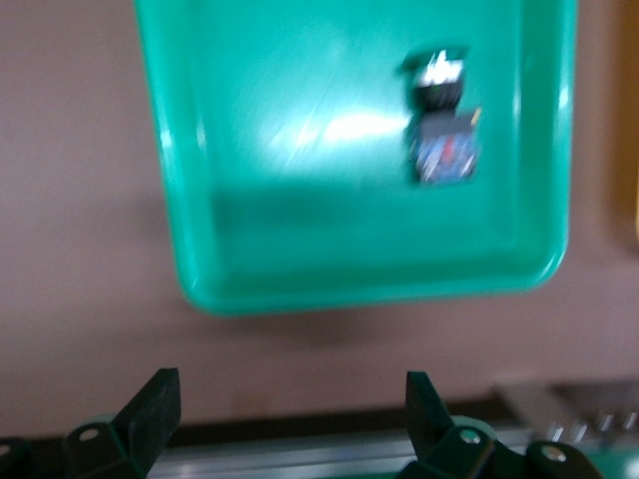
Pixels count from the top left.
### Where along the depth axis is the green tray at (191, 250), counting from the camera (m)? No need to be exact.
0.25 m

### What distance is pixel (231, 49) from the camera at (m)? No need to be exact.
0.25 m

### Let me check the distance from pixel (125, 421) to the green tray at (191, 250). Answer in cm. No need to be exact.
15 cm

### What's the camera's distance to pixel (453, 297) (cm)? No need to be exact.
28 cm

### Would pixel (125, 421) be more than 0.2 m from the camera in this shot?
Nope

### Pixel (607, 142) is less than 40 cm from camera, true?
Yep

